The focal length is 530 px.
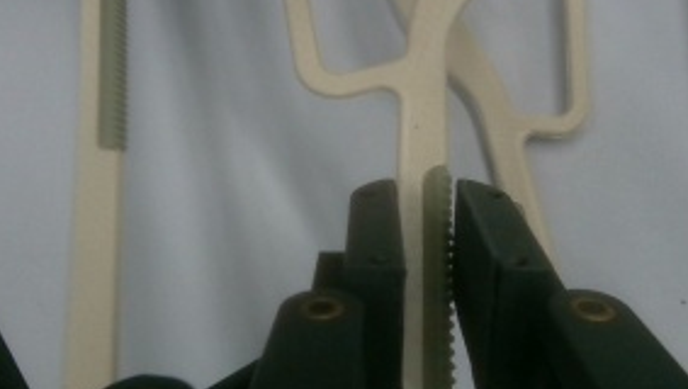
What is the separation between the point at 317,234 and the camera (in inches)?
6.54

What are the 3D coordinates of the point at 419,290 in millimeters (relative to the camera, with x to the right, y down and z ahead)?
(13, 16, 88)

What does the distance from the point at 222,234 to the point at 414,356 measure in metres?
0.096

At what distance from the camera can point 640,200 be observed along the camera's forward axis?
0.167 m

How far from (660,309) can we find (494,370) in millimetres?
116

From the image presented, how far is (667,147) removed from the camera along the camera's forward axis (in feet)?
0.561

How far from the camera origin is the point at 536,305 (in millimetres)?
70

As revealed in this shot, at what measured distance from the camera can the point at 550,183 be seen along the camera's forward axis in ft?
0.553

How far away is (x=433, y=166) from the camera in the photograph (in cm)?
9.5

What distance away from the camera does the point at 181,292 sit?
163 mm

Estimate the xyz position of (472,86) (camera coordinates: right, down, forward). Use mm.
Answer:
(43, -36, 175)

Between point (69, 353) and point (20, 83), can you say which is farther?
point (20, 83)

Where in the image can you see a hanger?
[421, 139]

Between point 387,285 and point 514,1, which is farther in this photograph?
point 514,1

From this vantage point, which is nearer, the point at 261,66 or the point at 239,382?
the point at 239,382

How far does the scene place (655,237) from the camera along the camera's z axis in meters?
0.164

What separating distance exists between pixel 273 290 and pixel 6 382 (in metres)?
0.080

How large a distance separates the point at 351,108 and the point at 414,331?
10.3 centimetres
